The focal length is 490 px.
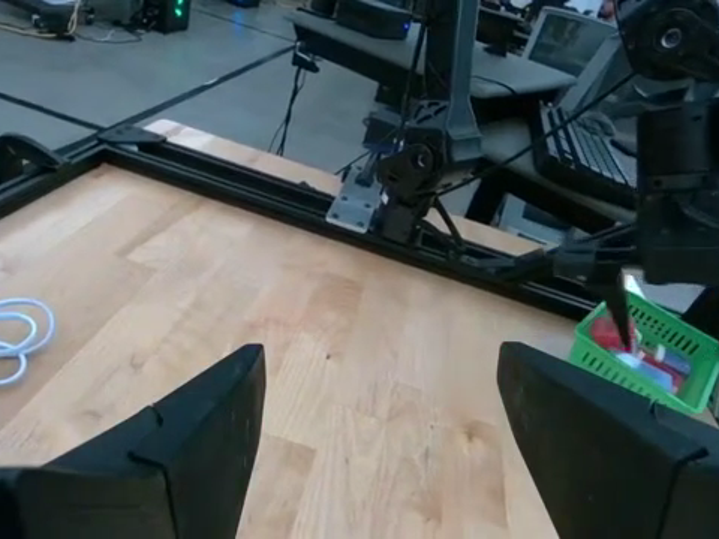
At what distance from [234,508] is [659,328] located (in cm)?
56.7

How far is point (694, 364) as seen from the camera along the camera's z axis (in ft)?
1.670

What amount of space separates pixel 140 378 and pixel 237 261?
17.4 cm

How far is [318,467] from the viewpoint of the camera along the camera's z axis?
0.326 metres

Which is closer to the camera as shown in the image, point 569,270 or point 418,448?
point 418,448

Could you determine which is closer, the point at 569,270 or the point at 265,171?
the point at 569,270

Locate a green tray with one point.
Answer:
[644,352]

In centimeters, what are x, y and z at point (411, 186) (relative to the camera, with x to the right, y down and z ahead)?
(5.6, -9.1, 53.4)

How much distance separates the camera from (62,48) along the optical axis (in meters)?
3.474

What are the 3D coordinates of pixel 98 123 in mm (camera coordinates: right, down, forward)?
(-1472, -823, 2651)

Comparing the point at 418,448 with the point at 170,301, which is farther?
the point at 170,301

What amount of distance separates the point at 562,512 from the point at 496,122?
99.0 cm

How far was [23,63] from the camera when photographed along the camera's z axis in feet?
10.001

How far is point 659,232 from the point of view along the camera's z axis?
1.199 feet

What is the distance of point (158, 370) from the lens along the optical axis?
1.157 ft

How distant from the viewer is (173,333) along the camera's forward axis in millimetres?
387

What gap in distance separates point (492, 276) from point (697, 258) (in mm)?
240

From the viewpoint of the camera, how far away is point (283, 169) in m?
0.688
